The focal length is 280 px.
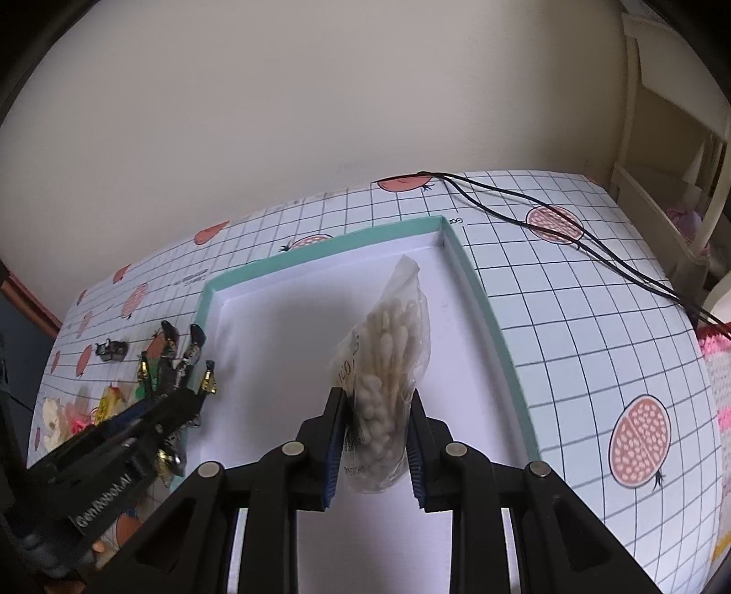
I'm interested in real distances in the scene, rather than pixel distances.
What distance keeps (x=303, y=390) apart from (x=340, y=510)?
3.38 inches

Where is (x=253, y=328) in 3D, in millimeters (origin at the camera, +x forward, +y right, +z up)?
(230, -102, -5)

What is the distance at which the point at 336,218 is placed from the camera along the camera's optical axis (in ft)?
0.970

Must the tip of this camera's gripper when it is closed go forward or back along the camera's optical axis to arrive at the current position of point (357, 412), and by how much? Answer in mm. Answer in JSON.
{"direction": "back", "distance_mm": 30}

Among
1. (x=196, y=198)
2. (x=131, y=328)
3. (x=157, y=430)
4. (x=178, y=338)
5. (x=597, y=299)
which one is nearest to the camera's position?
(x=157, y=430)

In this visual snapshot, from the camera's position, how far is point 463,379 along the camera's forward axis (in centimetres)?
16.9

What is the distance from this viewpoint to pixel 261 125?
0.294 metres

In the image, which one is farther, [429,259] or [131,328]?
[131,328]

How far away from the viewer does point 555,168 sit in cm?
31.1

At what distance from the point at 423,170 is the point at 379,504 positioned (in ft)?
1.279

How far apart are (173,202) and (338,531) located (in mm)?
522

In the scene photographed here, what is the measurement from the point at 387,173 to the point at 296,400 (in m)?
0.326

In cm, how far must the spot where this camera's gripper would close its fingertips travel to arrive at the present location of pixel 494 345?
8.2

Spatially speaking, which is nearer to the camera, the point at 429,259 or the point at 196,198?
the point at 429,259

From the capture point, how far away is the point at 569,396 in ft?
0.476

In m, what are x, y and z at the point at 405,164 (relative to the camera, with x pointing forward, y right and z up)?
(0.346, 0.048, 0.220)

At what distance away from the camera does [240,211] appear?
39.3 centimetres

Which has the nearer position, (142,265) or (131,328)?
(131,328)

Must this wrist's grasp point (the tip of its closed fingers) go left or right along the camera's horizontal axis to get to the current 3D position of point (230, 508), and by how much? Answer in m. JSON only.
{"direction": "left", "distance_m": 0.040}

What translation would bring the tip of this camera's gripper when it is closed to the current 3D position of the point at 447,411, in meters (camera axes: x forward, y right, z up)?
(0.031, 0.046, -0.017)

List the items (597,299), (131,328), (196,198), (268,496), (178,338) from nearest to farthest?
(268,496), (597,299), (178,338), (131,328), (196,198)

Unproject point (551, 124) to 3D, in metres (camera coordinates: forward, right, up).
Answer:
(0.257, 0.253, 0.276)

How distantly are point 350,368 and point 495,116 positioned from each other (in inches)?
14.76

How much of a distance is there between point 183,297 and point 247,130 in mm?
243

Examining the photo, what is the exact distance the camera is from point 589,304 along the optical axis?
0.174 m

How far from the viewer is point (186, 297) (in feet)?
0.950

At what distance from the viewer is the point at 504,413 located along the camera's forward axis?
0.488 feet
